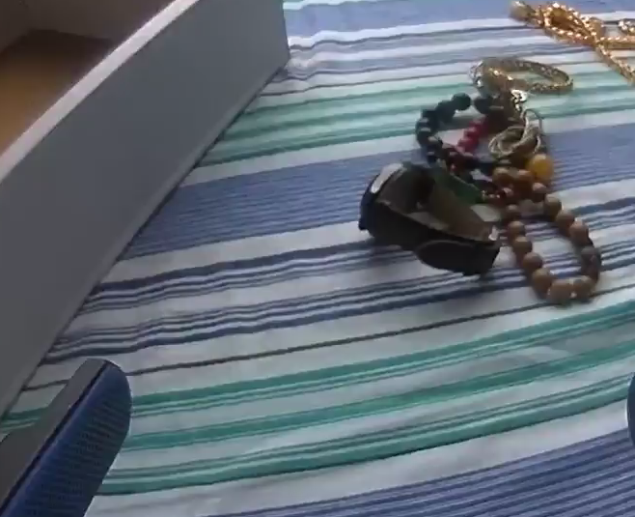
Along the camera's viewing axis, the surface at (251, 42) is 39 cm out.
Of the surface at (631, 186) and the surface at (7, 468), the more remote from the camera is the surface at (631, 186).
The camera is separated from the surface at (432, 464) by 25 cm.
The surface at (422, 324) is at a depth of 29 cm.
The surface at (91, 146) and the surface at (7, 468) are 24 cm apart.
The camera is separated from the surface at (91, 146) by 29 cm.
